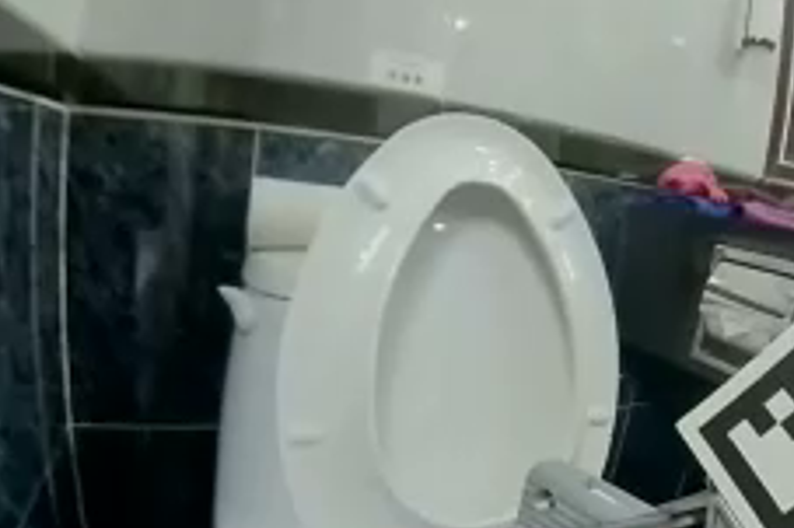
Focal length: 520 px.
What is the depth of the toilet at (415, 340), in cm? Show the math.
Actual size ≈ 41.2 cm
Opposite edges: (228, 372), (611, 307)
Apparent size = √((611 - 228)² + (372 - 307)²) = 388 px
Distance = focal length · actual size / apparent size = 520 · 41.2 / 388 = 55.2 cm
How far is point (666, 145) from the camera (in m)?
0.83
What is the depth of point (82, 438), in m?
0.62
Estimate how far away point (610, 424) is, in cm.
53.6
